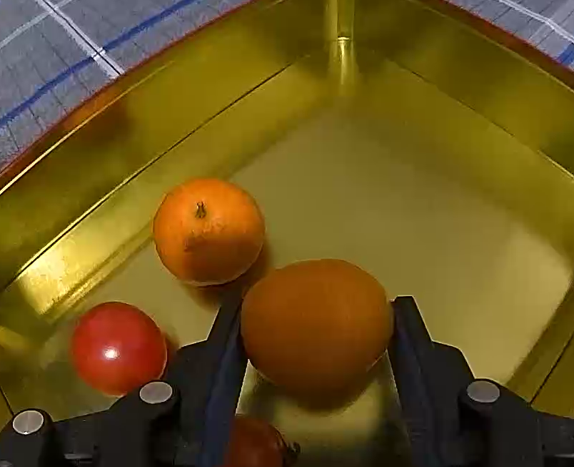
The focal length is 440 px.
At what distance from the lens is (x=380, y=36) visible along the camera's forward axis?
0.19m

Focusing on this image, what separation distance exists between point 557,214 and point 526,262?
0.03 meters

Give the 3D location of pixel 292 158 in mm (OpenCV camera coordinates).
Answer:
(2, -31, 182)

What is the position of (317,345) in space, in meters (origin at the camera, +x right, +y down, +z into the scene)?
(0.007, 0.026, 0.099)

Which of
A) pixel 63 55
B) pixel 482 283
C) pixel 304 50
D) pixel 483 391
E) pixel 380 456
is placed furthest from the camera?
pixel 63 55

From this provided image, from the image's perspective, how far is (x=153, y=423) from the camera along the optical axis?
0.07 meters

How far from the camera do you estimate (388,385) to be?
135mm

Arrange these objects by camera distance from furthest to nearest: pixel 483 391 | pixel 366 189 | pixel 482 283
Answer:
pixel 366 189 > pixel 482 283 > pixel 483 391

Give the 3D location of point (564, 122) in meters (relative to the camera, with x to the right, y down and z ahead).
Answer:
(0.112, -0.043, 0.148)

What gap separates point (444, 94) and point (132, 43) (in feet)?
0.60

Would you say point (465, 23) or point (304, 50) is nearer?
point (465, 23)

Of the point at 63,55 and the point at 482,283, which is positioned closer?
the point at 482,283

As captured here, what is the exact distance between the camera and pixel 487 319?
0.464 feet

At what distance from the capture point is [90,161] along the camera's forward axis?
0.16 meters

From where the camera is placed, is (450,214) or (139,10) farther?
(139,10)

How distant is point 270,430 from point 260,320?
3.4cm

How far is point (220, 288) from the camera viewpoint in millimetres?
157

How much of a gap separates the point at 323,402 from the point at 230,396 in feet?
0.17

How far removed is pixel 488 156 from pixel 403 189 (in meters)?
0.04

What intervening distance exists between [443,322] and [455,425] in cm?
7.6

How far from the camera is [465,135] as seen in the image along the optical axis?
0.586ft

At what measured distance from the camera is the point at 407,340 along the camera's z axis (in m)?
0.10

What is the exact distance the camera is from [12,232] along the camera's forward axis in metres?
0.15
